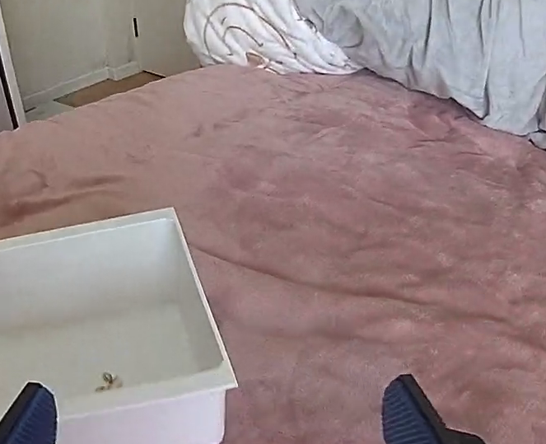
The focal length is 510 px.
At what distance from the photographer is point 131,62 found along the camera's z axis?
2625 millimetres

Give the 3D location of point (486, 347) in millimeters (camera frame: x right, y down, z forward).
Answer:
(185, 104, 399)

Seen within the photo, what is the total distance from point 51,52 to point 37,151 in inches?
77.17

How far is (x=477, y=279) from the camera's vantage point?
478 millimetres

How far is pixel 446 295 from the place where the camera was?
461 millimetres

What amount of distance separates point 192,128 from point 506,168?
0.467 m

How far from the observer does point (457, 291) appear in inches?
18.30

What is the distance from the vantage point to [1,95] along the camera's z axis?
163.8cm

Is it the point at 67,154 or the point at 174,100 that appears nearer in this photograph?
the point at 67,154

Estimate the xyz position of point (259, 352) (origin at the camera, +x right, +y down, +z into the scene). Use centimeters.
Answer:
(-1.0, 10.9, 41.2)

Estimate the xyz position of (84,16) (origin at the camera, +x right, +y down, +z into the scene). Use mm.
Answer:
(-944, -1076, 2326)

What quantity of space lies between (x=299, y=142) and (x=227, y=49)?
0.342 metres

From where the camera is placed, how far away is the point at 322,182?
639 mm

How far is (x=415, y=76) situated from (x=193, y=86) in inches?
15.09

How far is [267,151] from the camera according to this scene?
2.272ft

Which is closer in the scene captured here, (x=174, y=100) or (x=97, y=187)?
(x=97, y=187)

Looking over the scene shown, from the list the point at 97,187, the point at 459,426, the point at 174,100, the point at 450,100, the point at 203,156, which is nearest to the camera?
the point at 459,426

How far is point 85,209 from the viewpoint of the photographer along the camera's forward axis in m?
0.569

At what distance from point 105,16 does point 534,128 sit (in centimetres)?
231.1

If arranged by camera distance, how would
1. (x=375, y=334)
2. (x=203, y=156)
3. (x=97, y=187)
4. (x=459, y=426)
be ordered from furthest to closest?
1. (x=203, y=156)
2. (x=97, y=187)
3. (x=375, y=334)
4. (x=459, y=426)

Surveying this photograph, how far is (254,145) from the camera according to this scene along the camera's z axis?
0.704m

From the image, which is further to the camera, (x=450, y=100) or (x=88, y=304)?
(x=450, y=100)

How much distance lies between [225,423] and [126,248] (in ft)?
0.536
